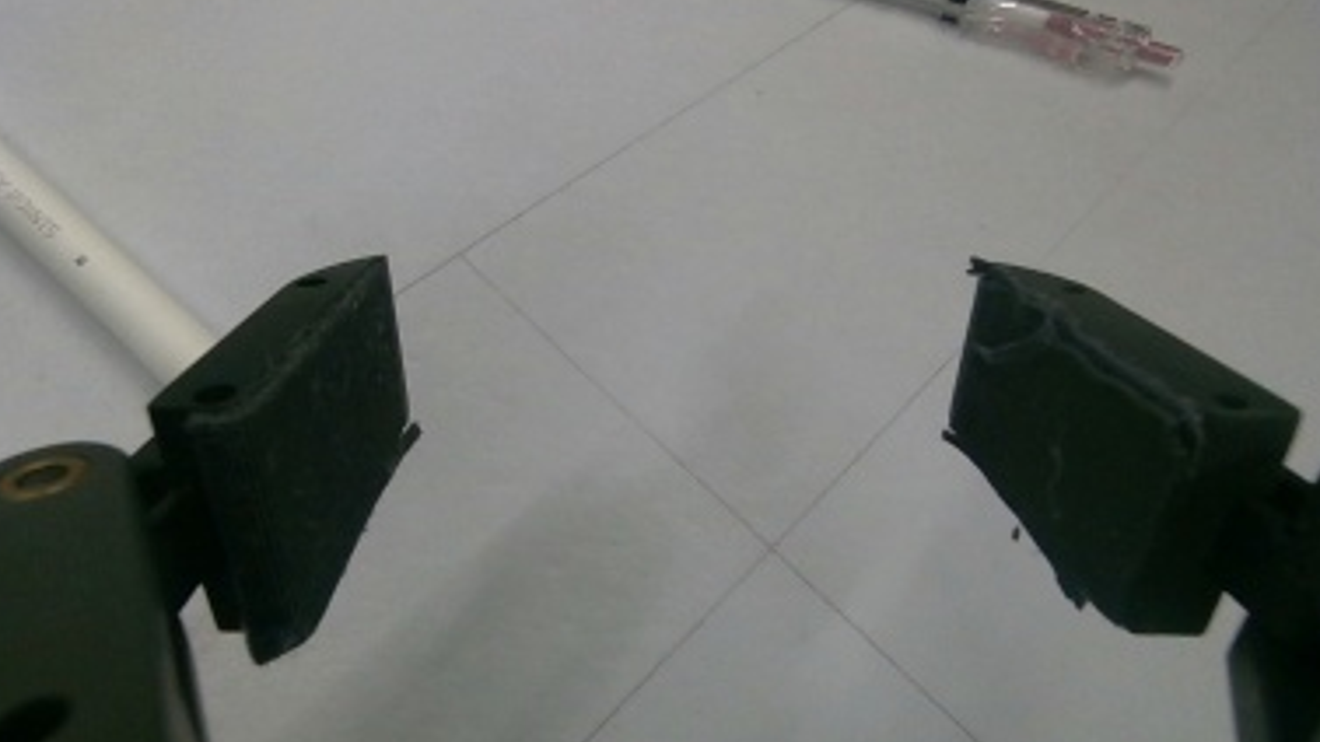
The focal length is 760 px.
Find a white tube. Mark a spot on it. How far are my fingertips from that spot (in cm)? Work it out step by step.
Where the fingertips would meet: pixel (664, 345), depth ≈ 10.8 cm
White tube: pixel (47, 229), depth ≈ 15.3 cm
Ahead = object depth - fingertip depth = 15.3 - 10.8 = 4.5 cm
Right of the fingertips ≈ -12.3 cm
Down from the fingertips ≈ -2.6 cm
Distance = √(ahead² + right² + down²) = √(4.5² + (-12.3)² + (-2.6)²) = 13.4 cm
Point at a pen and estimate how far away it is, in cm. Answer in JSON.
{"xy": [971, 1], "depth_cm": 22.2}
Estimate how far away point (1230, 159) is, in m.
0.20
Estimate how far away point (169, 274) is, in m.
0.16
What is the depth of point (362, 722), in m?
0.12
